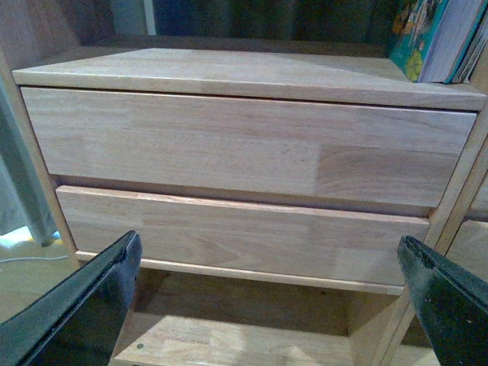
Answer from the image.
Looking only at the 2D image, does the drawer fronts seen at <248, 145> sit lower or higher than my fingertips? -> Higher.
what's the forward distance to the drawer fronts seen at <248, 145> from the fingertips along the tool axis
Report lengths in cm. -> Around 29.4 cm.
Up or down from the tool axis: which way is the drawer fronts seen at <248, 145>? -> Down.
